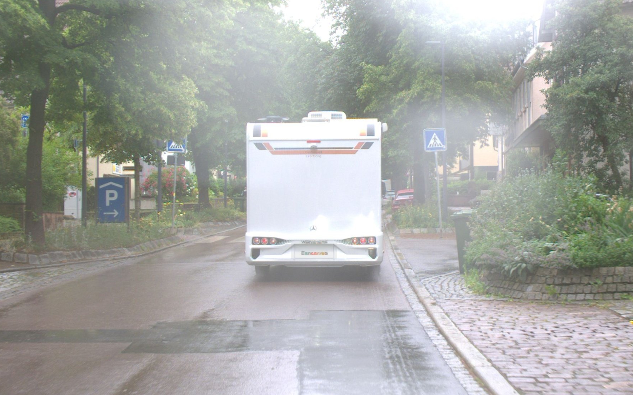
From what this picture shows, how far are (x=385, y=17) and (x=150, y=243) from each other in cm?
1720

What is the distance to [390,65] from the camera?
4608cm

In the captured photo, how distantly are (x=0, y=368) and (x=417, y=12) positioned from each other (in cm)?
3362

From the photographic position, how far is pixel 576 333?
1220 centimetres

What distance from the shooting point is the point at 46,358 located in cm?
1126

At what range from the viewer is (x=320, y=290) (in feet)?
63.2

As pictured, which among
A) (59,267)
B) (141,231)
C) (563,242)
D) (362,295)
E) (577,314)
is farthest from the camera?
(141,231)

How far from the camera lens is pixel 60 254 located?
82.9 feet

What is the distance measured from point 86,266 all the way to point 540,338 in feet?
49.3

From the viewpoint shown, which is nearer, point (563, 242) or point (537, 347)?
point (537, 347)

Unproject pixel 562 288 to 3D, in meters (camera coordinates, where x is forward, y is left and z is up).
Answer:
(15.14, -3.04, -1.13)

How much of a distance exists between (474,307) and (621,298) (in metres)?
1.79

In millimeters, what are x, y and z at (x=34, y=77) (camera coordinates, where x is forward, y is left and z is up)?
(28016, 6451, 2734)

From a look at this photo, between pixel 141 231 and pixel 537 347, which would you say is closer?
pixel 537 347

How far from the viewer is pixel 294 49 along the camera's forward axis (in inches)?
2027

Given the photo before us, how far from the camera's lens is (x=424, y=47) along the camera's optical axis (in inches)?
1738

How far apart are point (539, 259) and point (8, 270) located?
1141cm

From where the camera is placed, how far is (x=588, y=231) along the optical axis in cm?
1665

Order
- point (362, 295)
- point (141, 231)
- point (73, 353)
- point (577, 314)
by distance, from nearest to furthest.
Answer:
point (73, 353)
point (577, 314)
point (362, 295)
point (141, 231)

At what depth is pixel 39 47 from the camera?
25040 millimetres

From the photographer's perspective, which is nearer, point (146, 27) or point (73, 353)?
point (73, 353)

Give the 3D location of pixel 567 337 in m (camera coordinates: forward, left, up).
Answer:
(12.11, -2.48, -1.38)

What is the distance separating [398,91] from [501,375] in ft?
113
